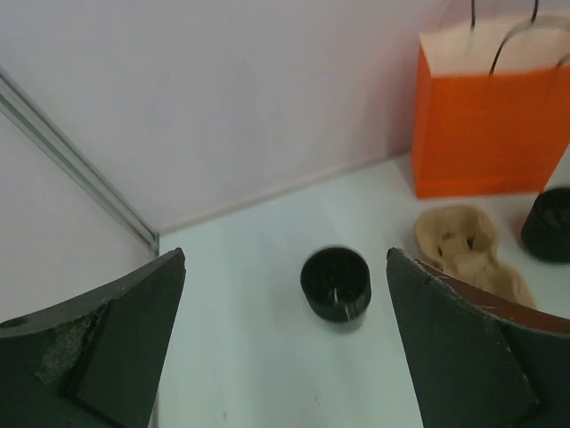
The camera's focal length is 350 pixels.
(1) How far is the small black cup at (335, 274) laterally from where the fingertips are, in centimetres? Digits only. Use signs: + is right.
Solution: 7.1
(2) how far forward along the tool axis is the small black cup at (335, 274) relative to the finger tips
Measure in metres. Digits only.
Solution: 0.174
